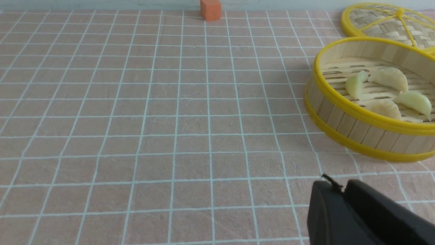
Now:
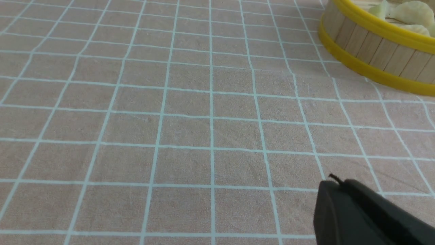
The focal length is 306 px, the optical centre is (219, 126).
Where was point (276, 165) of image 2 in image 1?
out of view
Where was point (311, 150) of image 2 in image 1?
[297, 234]
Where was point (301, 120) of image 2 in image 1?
[289, 202]
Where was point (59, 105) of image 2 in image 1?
[87, 210]
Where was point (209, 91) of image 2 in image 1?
[209, 179]
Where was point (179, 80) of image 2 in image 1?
[184, 171]
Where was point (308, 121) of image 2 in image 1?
[295, 203]
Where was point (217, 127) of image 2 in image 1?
[217, 218]
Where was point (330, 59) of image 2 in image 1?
[314, 129]
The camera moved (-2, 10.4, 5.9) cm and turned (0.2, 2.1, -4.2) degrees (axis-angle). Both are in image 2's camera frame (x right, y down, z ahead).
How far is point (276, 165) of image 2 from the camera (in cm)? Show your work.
Same point in image 1: out of view, so can't triangulate
Depth by eye ≈ 26.6 cm
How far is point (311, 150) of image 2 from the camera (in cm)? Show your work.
Same point in image 1: (297, 234)
Lens distortion: small
Corrected for the turn = (297, 234) rotated by (-0.2, -2.1, 4.2) degrees = (277, 239)
Shift in y = 239 - 150 = 89 px
Pixels from centre = 239 - 126 = 113 px
Depth = (focal length * move down - pixels from centre * move ahead) / shift = (306 * 10.4 - 113 * 5.9) / 89 = (3182.4 - 666.7) / 89 = 2515.7 / 89 = 28.3 cm
